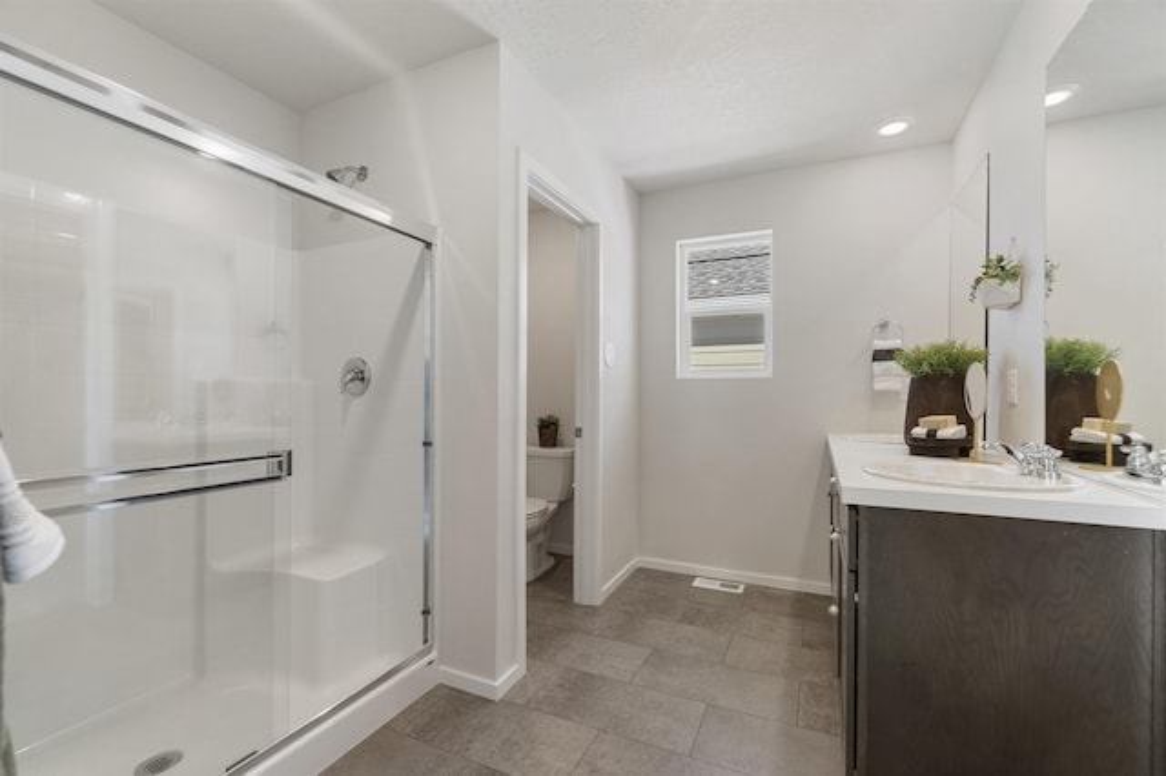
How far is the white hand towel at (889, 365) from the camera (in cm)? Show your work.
Edge pixels: (889, 339), (889, 391)
True span ≈ 28.5 cm
Apparent span = 391 − 339 = 52 px
Focal length ≈ 500 px
Depth = focal length × true span / apparent span = 500 × 28.5 / 52 = 274.0 cm
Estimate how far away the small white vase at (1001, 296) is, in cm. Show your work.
Edge pixels: (976, 295), (1021, 295)
True span ≈ 16.8 cm
Apparent span = 1021 − 976 = 45 px
Depth = focal length × true span / apparent span = 500 × 16.8 / 45 = 186.7 cm
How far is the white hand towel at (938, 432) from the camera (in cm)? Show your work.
Edge pixels: (910, 434), (967, 431)
True span ≈ 20.8 cm
Apparent span = √((967 − 910)² + (434 − 431)²) = 57 px
Depth = focal length × true span / apparent span = 500 × 20.8 / 57 = 182.5 cm
